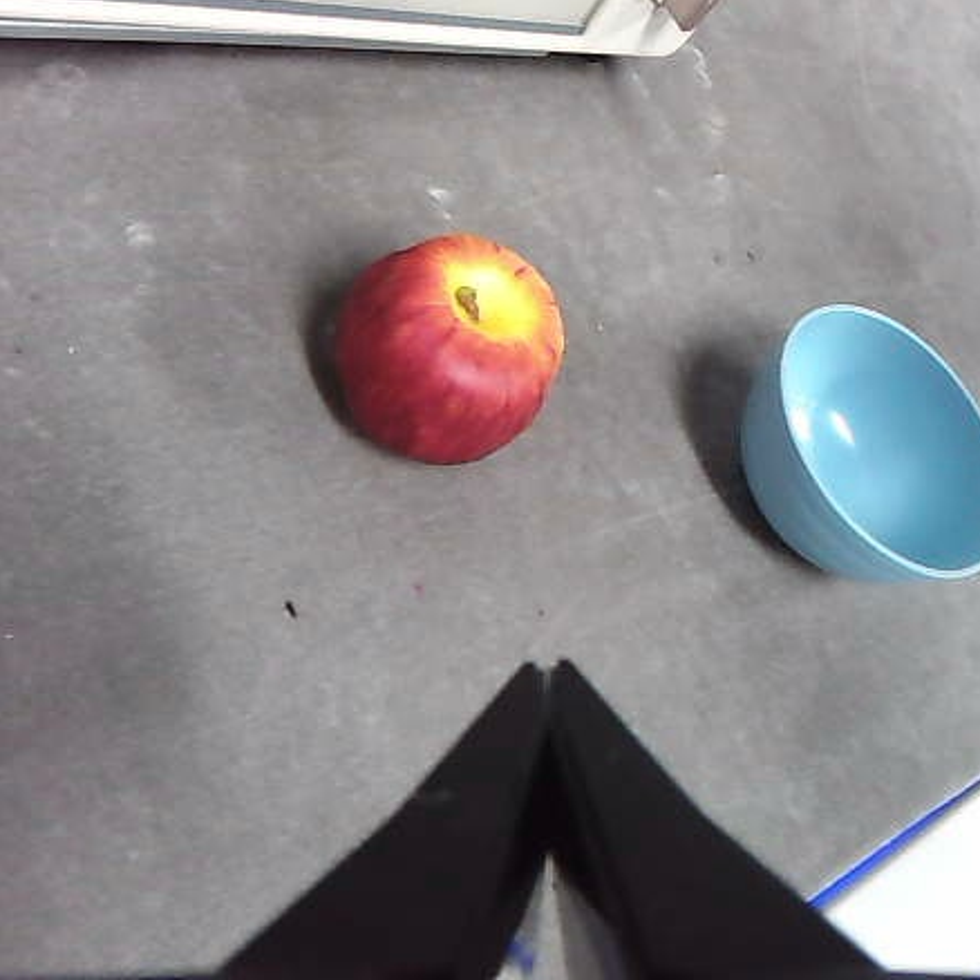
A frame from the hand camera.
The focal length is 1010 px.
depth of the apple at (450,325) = 12 inches
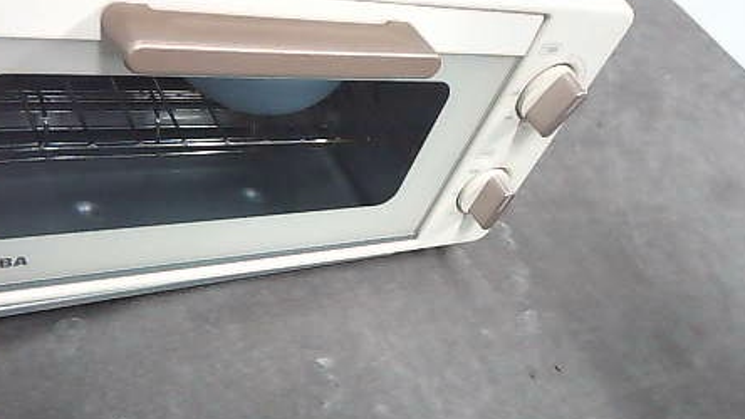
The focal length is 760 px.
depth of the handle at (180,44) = 10 inches
